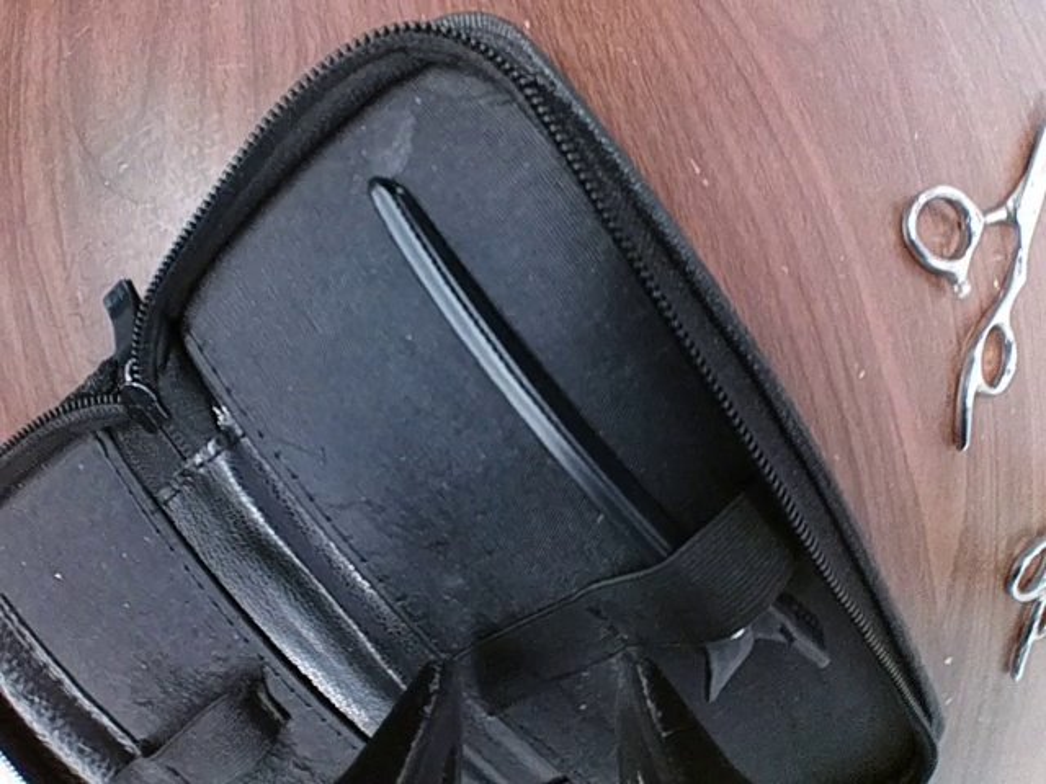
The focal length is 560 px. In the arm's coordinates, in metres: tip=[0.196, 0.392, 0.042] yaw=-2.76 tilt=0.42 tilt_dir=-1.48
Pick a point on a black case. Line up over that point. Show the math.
Black case: at (433, 456)
Where the gripper would land: (524, 626)
Gap right in the picture: about -0.018 m
Gap up in the picture: about 0.041 m
Picture right, in the arm's axes = (cos(yaw), sin(yaw)) = (cos(-2.76), sin(-2.76)) = (-0.928, -0.372)
Picture up, in the arm's axes = (-sin(yaw), cos(yaw)) = (0.372, -0.928)
Move = gap right * picture right + gap up * picture up = -0.018 * (-0.928, -0.372) + 0.041 * (0.372, -0.928) = (0.032, -0.031) m
Target = tip + move = (0.196, 0.392) + (0.032, -0.031) = (0.228, 0.361) m
Distance to move = sqrt(0.032^2 + (-0.031)^2) = 0.045 m
Lined up before the move (within 0.02 m)? 0.045 >= 0.02, so no
